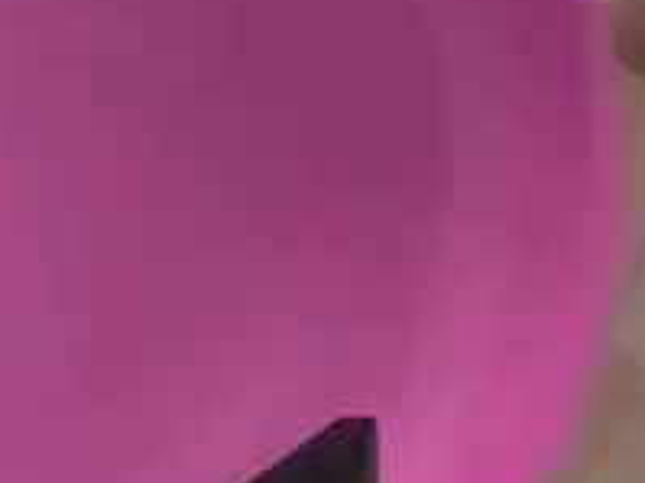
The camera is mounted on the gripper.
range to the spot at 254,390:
18.0cm.
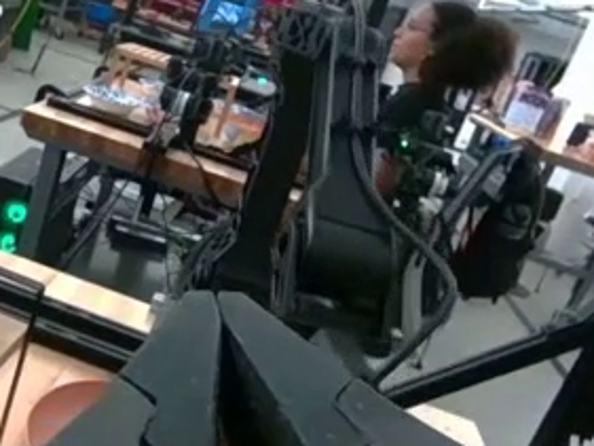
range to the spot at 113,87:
216.6cm.
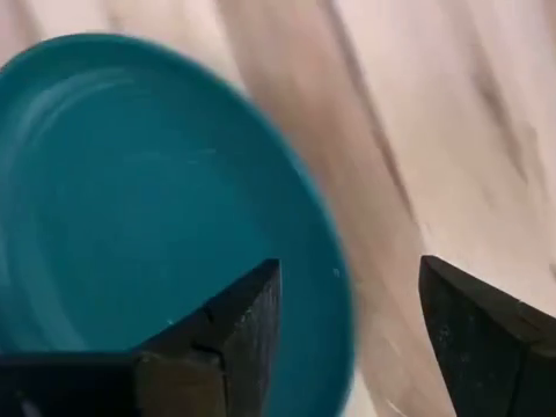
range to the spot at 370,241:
14.5cm.
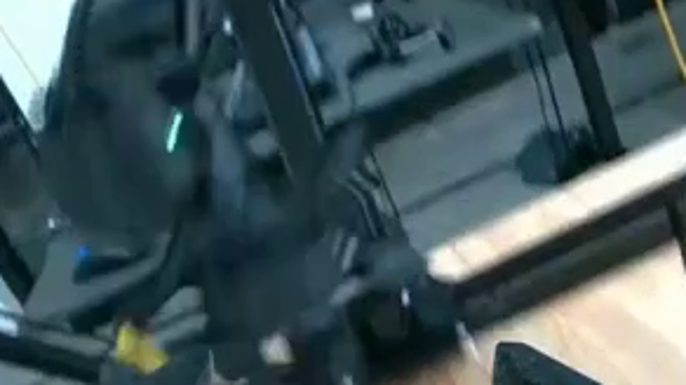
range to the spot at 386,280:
66.2cm.
